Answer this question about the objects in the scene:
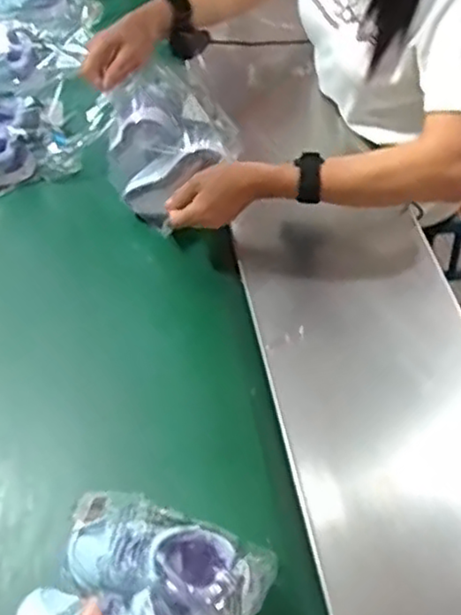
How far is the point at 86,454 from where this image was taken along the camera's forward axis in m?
0.788

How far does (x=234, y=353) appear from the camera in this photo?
2.757 feet

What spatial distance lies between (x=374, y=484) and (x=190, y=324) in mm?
296

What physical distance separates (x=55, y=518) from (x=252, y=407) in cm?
24.1

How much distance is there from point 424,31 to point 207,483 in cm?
57.9

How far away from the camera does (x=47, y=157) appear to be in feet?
3.420

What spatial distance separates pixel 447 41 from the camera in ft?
2.564

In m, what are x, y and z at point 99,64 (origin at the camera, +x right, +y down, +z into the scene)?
(-0.172, -0.320, 0.897)

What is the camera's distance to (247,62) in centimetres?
134.5

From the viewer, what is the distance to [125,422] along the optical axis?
2.655 feet

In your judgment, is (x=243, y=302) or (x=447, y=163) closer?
(x=447, y=163)

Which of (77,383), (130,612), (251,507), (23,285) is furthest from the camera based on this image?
(23,285)

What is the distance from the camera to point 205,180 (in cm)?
83.7

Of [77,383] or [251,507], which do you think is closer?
[251,507]

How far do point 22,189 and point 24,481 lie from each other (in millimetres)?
453

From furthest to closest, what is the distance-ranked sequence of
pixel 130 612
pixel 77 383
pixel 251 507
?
pixel 77 383 > pixel 251 507 > pixel 130 612

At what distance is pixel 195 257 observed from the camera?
3.063 feet

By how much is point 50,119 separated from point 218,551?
27.79 inches

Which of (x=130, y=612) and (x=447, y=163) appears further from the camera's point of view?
(x=447, y=163)

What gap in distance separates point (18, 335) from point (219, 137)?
36.7cm

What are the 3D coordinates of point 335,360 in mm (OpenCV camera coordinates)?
(125, 62, 831)

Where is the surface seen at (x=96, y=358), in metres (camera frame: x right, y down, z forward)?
(-0.168, 0.063, 0.875)

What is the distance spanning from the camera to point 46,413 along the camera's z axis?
0.829 meters
